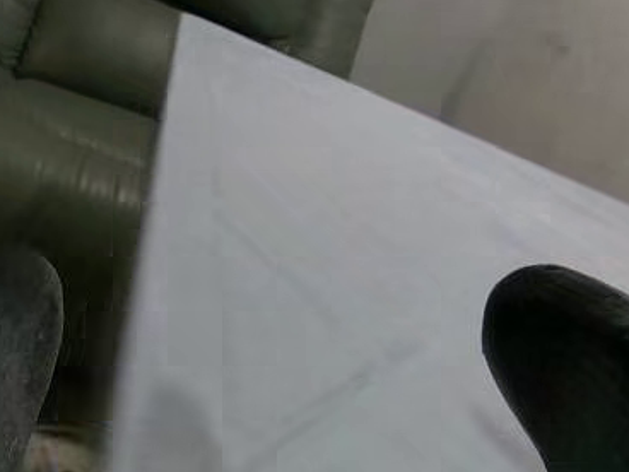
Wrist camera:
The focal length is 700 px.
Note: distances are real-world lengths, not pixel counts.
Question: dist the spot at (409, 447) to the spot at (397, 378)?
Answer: 40 mm

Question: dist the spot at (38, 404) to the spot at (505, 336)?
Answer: 66 mm

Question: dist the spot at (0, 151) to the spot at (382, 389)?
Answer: 800 mm

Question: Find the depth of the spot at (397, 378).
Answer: 269 mm

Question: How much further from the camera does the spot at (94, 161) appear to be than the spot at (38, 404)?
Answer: 899 mm

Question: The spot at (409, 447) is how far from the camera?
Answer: 232 mm

